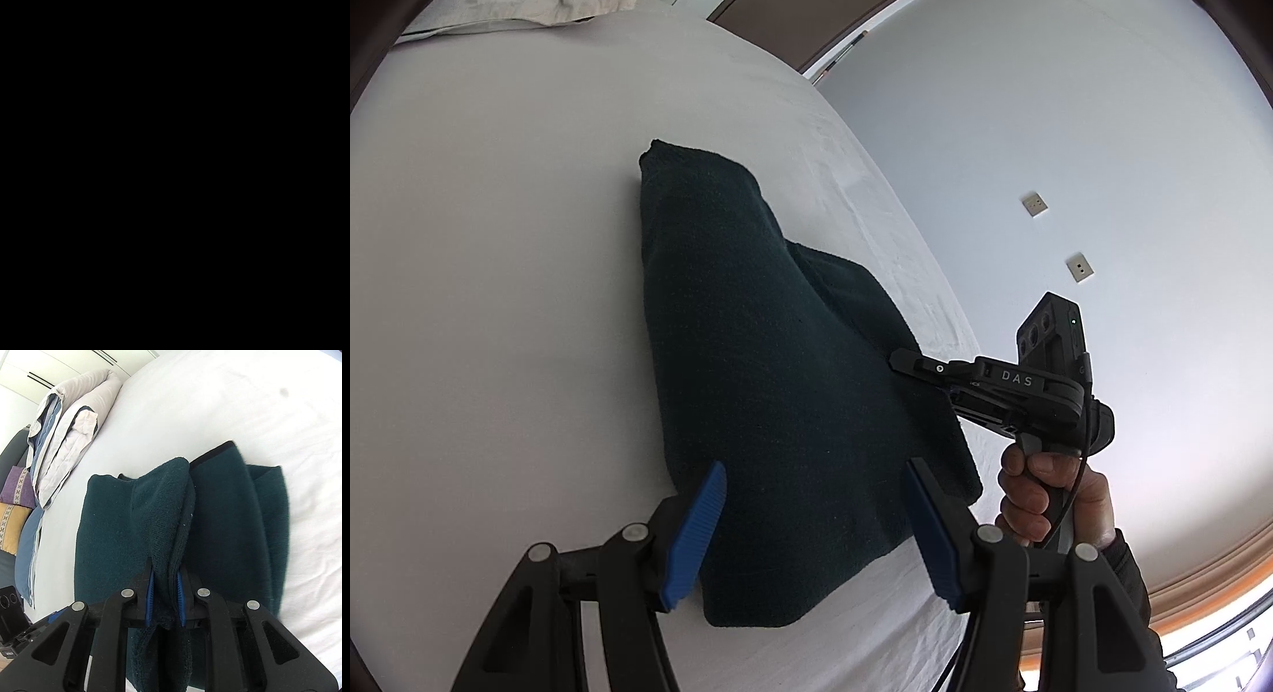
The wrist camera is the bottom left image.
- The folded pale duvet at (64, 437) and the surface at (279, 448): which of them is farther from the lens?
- It would be the folded pale duvet at (64, 437).
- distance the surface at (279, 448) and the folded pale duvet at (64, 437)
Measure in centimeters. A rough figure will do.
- Best guess: 73 centimetres.
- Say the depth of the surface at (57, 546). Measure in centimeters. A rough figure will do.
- The depth is 45 centimetres.
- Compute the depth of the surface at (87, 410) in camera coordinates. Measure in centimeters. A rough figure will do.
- Approximately 42 centimetres.
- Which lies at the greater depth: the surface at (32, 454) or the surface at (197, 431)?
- The surface at (32, 454) is the more distant one.
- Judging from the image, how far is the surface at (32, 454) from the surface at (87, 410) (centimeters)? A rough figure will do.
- Around 57 centimetres, point to point.
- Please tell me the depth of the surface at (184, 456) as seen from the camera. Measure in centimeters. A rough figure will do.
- 22 centimetres from the camera.
